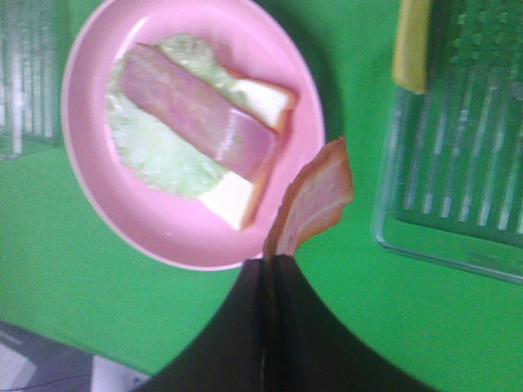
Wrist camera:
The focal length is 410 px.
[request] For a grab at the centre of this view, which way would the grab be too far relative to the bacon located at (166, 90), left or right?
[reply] Right
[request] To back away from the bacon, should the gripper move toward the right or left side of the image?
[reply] Right
